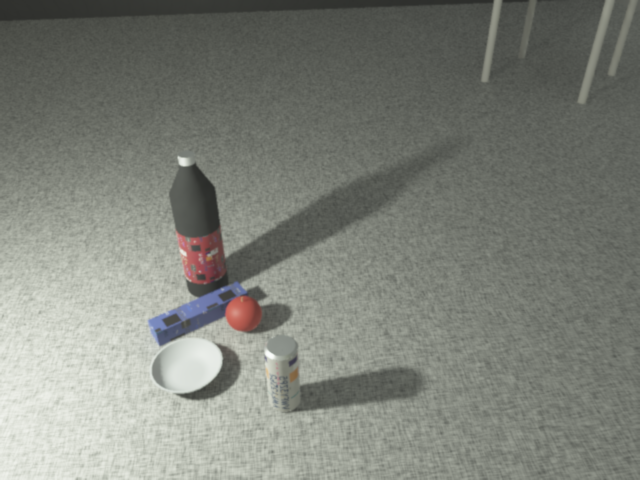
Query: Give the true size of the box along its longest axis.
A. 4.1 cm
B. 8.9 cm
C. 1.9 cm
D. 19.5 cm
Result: D. 19.5 cm
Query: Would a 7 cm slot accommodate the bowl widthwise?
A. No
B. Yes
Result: A. No
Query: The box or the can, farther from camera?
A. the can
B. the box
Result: B. the box
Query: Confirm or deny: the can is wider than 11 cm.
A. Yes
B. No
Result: B. No
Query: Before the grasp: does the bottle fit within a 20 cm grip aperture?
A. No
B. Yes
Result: B. Yes
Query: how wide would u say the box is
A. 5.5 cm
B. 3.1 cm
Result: A. 5.5 cm
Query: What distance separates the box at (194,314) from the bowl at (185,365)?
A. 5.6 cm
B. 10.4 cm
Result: B. 10.4 cm
